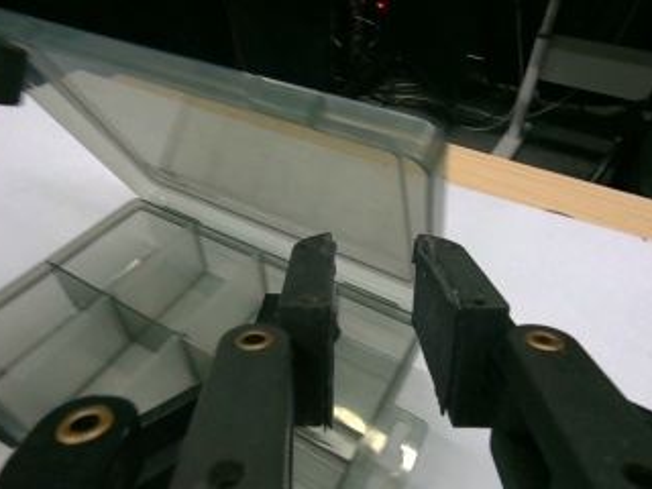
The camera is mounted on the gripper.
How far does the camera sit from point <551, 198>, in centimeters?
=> 38.0 centimeters
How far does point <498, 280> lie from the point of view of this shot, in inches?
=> 11.1 inches
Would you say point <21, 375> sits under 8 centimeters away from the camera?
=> No
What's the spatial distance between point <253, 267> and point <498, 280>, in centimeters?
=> 15.5 centimeters
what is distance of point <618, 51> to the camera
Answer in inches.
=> 50.5 inches
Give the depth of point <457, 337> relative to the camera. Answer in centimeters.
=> 7.4 centimeters
